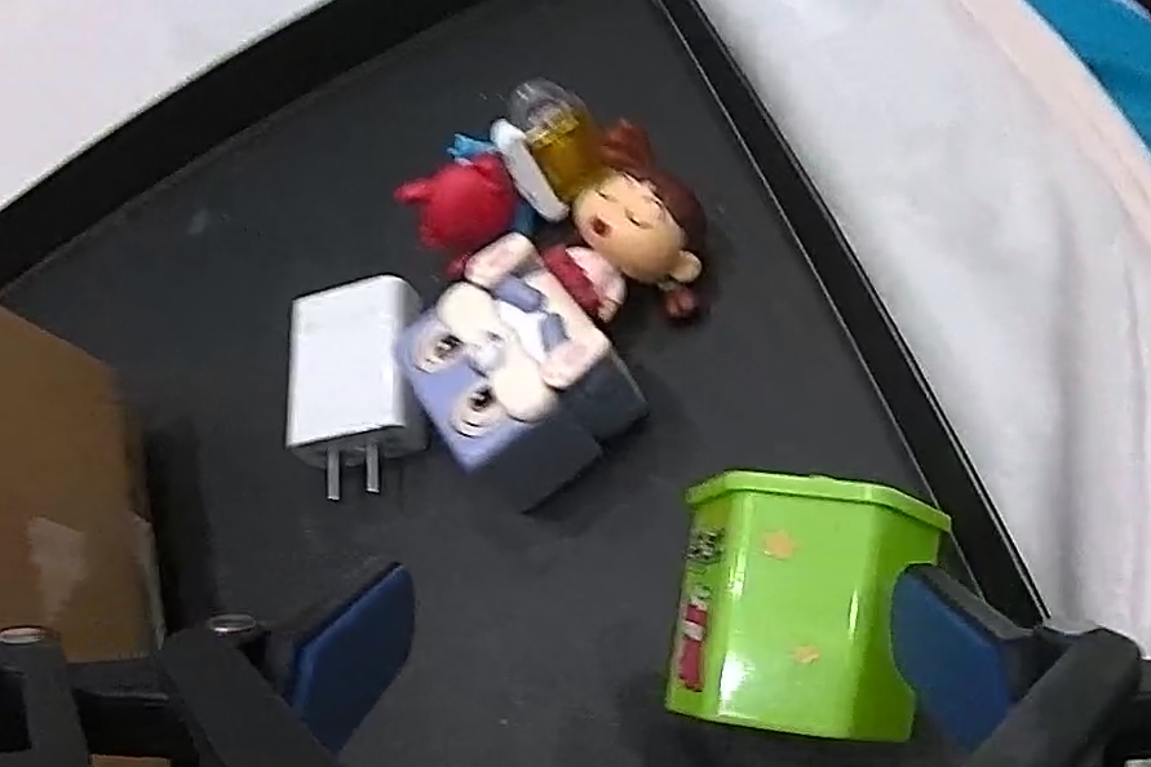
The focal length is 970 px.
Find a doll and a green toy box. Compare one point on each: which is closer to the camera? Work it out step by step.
Doll: at (634, 249), depth ≈ 23.6 cm
Green toy box: at (795, 603), depth ≈ 17.0 cm
Comparison: 17.0 < 23.6
Closer: green toy box
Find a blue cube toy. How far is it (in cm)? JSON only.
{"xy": [525, 416], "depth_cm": 20.9}
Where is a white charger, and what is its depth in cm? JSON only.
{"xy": [349, 376], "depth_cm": 24.7}
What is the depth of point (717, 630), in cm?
17.3
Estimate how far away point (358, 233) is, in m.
0.294
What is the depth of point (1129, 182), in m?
0.220
